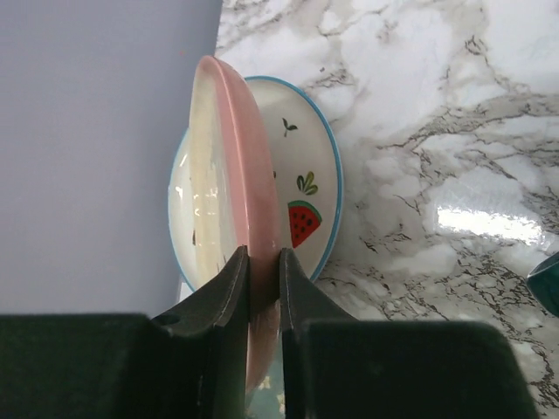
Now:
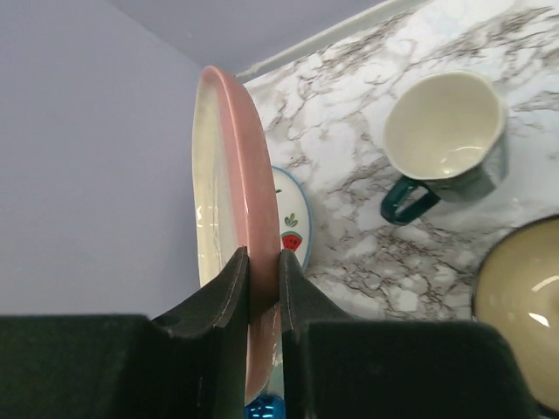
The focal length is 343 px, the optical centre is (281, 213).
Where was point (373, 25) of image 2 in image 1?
out of view
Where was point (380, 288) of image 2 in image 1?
hidden
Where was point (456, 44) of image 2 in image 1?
out of view
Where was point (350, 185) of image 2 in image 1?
[423, 141]
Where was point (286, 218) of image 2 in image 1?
[300, 178]
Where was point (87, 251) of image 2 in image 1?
out of view
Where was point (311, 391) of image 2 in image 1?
on the gripper
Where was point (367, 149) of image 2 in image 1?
[473, 74]
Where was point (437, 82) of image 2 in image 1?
out of view
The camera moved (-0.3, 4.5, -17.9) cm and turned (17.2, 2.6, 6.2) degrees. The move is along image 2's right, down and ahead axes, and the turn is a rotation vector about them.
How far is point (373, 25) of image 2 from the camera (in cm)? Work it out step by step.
Match in image 1: out of view, so can't triangulate
Depth ≈ 44.2 cm
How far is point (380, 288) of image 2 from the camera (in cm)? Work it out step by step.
Match in image 1: hidden, so can't triangulate
Depth ≈ 35.7 cm
